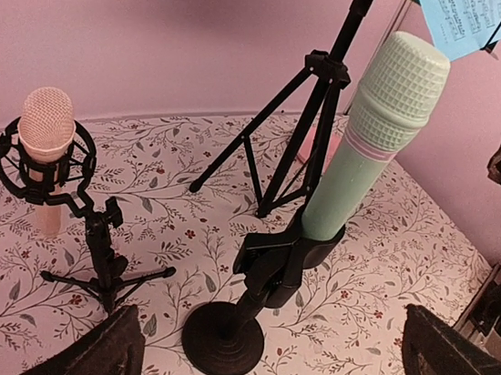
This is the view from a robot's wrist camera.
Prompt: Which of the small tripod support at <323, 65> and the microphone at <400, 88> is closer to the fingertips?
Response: The microphone

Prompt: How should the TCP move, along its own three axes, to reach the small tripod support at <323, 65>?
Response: 2.5 inches right, 1.9 inches up, 13.1 inches forward

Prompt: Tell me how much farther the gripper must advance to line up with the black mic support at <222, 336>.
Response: 6.5 inches

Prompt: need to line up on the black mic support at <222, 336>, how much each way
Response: 2.5 inches left, 10.0 inches down

